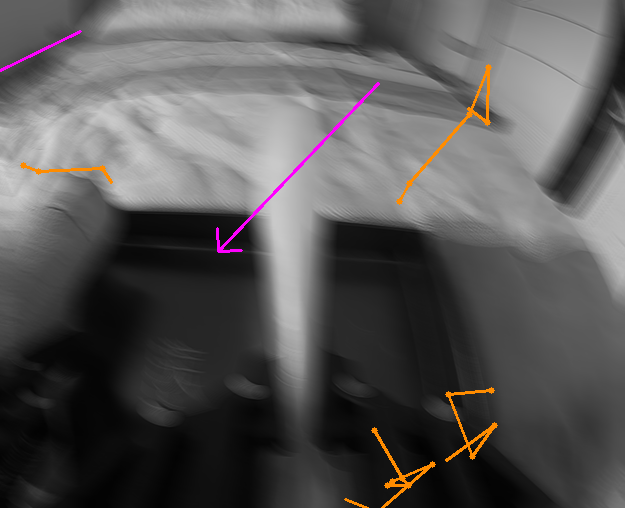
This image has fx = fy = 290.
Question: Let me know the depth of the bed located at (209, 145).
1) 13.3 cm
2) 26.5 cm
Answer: 2

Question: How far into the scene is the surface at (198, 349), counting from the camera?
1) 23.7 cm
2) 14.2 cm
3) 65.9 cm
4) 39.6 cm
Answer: 2

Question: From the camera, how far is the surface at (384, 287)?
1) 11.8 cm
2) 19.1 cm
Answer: 2

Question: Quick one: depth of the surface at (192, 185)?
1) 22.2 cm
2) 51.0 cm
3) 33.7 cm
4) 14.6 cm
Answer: 1

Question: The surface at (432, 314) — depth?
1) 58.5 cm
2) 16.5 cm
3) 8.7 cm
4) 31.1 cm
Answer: 2

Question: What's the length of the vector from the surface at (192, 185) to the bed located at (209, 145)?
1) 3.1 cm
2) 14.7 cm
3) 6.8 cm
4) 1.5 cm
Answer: 3

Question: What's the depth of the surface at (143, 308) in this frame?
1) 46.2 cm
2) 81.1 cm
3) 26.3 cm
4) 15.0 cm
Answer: 4

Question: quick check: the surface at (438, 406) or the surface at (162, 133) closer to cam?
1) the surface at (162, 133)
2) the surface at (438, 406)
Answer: 2

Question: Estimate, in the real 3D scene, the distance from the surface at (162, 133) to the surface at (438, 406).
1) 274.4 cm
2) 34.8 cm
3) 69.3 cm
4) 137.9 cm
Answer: 2

